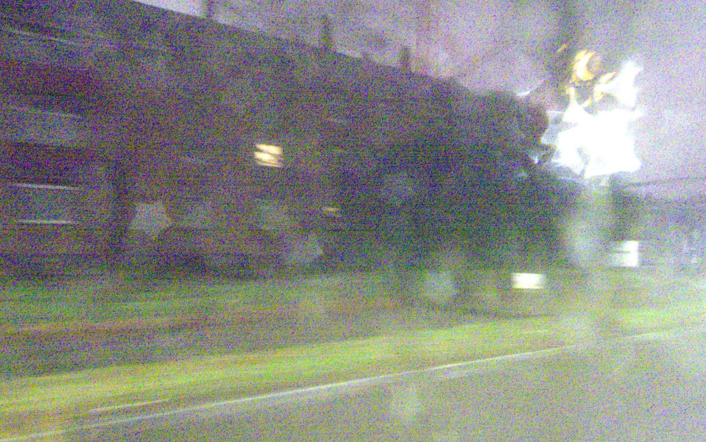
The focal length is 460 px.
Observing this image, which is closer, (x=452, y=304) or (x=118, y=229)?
(x=452, y=304)

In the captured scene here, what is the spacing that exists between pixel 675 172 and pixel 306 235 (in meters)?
29.9

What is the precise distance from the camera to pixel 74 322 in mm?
7268

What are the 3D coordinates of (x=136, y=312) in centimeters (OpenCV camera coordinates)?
(-366, 149, 783)

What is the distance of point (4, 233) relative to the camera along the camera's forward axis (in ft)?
56.8

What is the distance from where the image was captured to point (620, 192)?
15643mm

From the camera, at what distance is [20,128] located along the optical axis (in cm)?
1780

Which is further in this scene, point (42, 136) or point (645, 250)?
point (645, 250)

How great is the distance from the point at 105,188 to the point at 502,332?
1744cm

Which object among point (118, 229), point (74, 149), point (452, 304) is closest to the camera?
point (452, 304)

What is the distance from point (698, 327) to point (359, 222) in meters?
10.4

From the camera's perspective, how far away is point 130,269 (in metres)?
17.3

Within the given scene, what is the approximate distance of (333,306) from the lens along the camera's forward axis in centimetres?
933

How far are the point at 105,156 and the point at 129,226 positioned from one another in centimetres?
288

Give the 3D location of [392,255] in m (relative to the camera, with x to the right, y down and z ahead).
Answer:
(1.18, 1.00, 13.80)

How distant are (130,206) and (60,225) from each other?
2.57m

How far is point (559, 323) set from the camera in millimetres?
7545

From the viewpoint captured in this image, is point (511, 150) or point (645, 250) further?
point (645, 250)

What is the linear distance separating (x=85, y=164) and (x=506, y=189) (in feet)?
50.5

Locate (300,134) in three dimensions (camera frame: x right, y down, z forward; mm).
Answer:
(-2118, -3396, 19233)

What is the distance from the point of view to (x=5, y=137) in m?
16.6

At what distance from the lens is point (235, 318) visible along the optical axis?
805 centimetres

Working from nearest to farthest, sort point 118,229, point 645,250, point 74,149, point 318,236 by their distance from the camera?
point 74,149 < point 118,229 < point 318,236 < point 645,250
